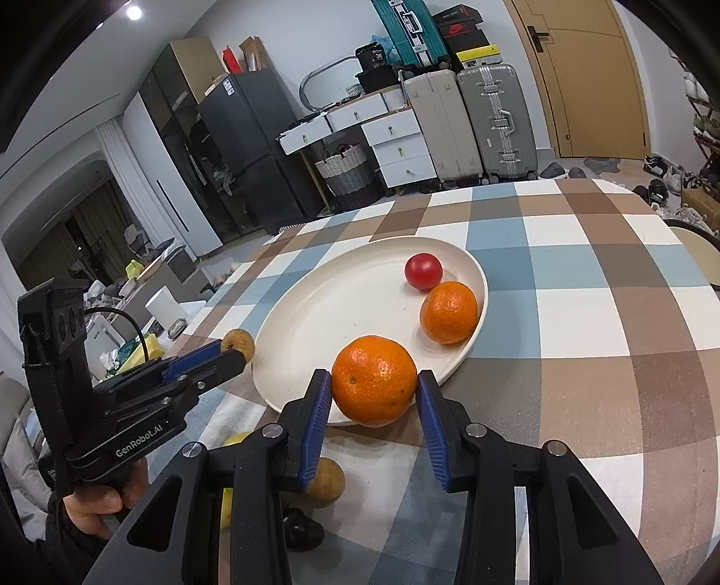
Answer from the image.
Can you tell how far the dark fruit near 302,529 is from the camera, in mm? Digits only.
112

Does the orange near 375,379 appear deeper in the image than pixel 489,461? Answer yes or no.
Yes

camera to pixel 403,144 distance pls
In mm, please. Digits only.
1611

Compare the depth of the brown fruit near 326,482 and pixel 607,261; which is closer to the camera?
brown fruit near 326,482

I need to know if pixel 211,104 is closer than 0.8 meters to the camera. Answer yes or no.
No

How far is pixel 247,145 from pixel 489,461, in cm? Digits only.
254.6

